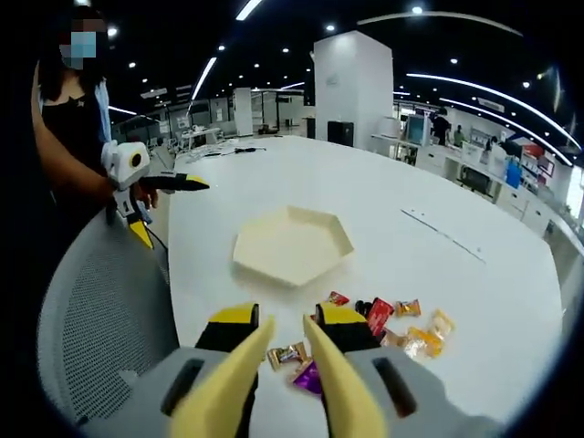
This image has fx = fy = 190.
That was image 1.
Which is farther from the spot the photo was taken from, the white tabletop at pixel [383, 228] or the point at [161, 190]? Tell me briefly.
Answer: the white tabletop at pixel [383, 228]
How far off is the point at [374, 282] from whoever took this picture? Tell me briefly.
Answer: Depth: 27.9 cm.
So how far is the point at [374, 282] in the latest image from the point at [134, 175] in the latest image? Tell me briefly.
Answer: Approximately 43.5 cm.
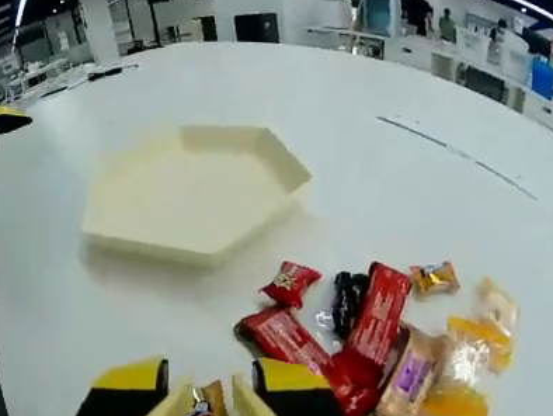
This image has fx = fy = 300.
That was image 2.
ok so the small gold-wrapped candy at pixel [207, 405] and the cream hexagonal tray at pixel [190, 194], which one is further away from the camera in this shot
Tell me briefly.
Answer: It's the cream hexagonal tray.
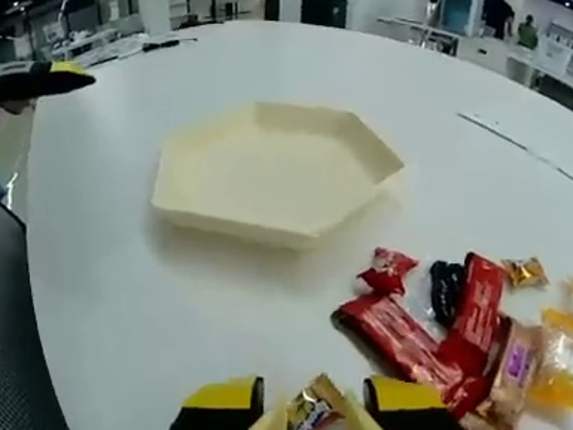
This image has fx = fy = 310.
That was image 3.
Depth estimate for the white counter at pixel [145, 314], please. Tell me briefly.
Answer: Somewhere near 17.8 cm.
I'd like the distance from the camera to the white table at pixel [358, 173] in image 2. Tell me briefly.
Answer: The camera is 32.3 cm from the white table at pixel [358, 173] in image 2.
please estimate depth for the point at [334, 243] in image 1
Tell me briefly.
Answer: Roughly 35.8 cm from the viewpoint.
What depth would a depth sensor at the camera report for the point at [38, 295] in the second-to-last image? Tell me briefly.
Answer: About 17.9 cm from the camera.
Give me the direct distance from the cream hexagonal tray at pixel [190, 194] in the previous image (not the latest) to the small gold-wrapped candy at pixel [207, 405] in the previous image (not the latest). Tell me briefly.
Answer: Looks like 20.0 cm.
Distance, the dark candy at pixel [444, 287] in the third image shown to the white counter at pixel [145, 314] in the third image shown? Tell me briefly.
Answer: They're about 19.1 cm apart.
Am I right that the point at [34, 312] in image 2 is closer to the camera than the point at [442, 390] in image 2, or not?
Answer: No
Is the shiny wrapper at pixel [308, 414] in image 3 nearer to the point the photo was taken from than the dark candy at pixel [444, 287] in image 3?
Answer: Yes
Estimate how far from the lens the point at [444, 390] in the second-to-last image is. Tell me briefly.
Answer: The camera is 12.5 cm from the point at [444, 390] in the second-to-last image.
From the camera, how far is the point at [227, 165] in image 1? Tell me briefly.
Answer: Roughly 92.0 cm.
